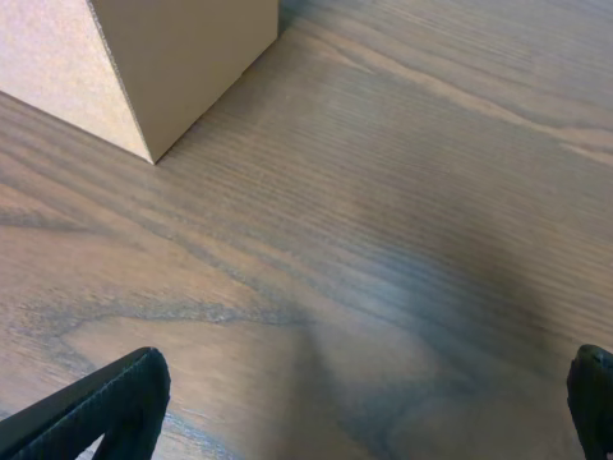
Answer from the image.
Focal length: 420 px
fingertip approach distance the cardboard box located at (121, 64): 113 mm
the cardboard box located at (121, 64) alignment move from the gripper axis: left: 102 mm, up: 62 mm
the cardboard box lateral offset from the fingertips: left: 102 mm
